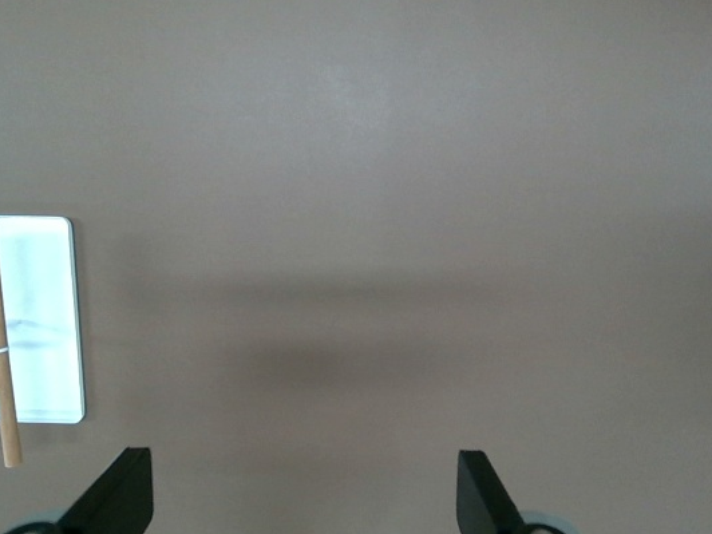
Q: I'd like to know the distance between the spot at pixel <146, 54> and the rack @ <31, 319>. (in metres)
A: 0.318 m
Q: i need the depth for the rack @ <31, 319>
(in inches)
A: 22.3 in
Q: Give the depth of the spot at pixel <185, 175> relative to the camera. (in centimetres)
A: 54.8 cm
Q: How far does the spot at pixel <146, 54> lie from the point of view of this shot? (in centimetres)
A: 52.5 cm
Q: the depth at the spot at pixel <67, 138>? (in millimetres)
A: 538 mm
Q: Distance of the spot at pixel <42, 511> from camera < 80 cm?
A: yes
